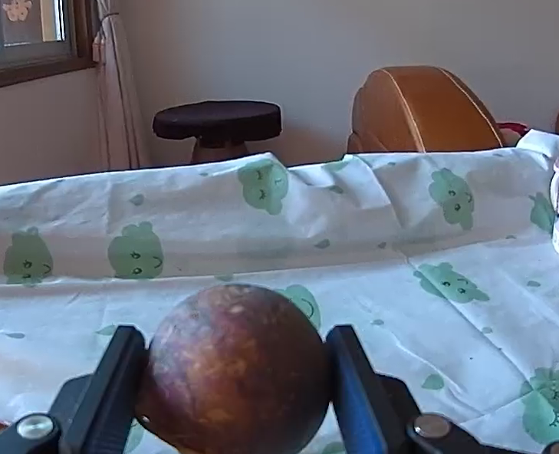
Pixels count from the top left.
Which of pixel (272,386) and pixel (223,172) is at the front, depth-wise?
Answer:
pixel (272,386)
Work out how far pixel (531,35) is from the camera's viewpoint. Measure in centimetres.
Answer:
~216.8 centimetres
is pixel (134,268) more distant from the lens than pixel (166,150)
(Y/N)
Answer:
N
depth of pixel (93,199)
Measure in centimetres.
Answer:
~37.4 centimetres
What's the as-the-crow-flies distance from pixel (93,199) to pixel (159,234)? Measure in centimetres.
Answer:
~6.8 centimetres
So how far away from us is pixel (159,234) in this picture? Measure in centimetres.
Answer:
~36.3 centimetres
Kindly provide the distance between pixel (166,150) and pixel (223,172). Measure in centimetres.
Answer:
~209.2 centimetres
